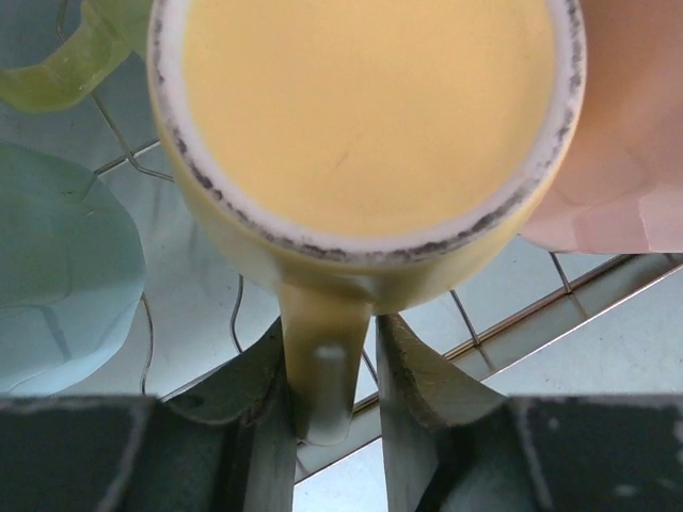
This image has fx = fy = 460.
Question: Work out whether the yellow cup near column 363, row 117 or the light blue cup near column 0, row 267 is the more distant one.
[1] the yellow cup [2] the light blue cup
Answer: 2

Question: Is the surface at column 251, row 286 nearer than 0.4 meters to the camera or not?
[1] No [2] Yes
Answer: 2

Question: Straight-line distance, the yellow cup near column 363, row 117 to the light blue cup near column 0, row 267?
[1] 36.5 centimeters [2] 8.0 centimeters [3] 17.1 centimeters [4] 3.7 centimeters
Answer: 2

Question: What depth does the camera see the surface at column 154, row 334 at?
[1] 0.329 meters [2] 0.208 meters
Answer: 2

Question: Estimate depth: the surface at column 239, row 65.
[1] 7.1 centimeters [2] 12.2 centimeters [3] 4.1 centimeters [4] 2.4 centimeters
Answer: 1

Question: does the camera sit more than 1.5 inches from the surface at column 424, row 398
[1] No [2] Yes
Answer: 2

